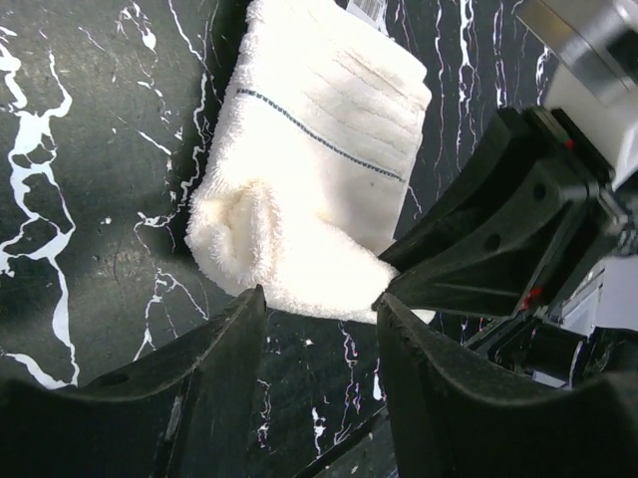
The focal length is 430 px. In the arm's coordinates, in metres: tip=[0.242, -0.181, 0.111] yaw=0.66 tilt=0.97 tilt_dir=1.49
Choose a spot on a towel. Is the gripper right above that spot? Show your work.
Towel: pixel (289, 154)
Spot straight below the gripper: (219, 261)
Offset right in the picture ≈ 0.055 m
Offset up in the picture ≈ 0.047 m
Picture right, in the arm's axes = (cos(yaw), sin(yaw)) = (cos(0.66), sin(0.66)) = (0.790, 0.613)
Picture up, in the arm's axes = (-sin(yaw), cos(yaw)) = (-0.613, 0.790)
Move = offset right * picture right + offset up * picture up = 0.055 * (0.790, 0.613) + 0.047 * (-0.613, 0.790) = (0.015, 0.071) m
Target = tip + move = (0.242, -0.181) + (0.015, 0.071) = (0.257, -0.110) m
Distance to move = sqrt(0.015^2 + 0.071^2) = 0.073 m
Lined up (within 0.02 m)? 0.073 >= 0.02, so no
